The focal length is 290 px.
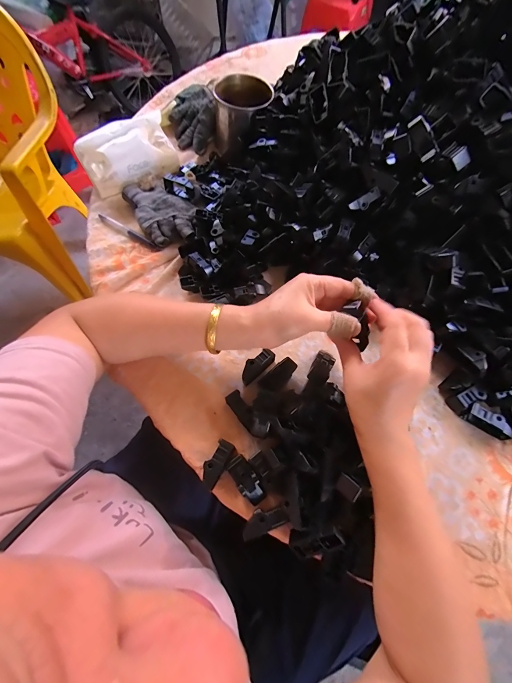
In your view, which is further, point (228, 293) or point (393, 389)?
point (228, 293)

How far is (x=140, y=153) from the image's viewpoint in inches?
18.04

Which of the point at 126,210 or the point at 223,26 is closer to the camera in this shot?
the point at 126,210

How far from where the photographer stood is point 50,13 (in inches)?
58.87

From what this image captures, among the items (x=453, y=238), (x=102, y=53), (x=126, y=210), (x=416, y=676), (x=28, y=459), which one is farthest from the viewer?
(x=102, y=53)

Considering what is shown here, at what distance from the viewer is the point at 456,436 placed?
33.7cm

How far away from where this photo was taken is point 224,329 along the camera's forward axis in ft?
0.965

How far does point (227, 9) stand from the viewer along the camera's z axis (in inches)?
72.34

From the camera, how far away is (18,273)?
1.275m

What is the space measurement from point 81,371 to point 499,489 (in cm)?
44.7

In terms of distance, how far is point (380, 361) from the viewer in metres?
0.258

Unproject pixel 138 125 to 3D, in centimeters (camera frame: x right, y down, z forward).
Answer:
(-18.4, -33.8, 46.1)

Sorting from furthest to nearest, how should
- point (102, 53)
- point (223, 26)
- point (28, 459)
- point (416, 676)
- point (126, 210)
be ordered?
1. point (223, 26)
2. point (102, 53)
3. point (126, 210)
4. point (416, 676)
5. point (28, 459)

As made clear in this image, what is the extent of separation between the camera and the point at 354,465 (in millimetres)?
298

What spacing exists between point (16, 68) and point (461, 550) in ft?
5.103

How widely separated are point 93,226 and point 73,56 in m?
1.932

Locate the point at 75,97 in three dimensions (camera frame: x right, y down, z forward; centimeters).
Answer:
(-103.3, -139.8, 168.5)

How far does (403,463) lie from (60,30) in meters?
2.367

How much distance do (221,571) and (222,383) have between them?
31.2cm

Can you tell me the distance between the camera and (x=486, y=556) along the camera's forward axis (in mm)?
292

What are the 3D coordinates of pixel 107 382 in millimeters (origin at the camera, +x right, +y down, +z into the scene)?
(-543, 149, 1072)

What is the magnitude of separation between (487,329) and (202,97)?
0.592m
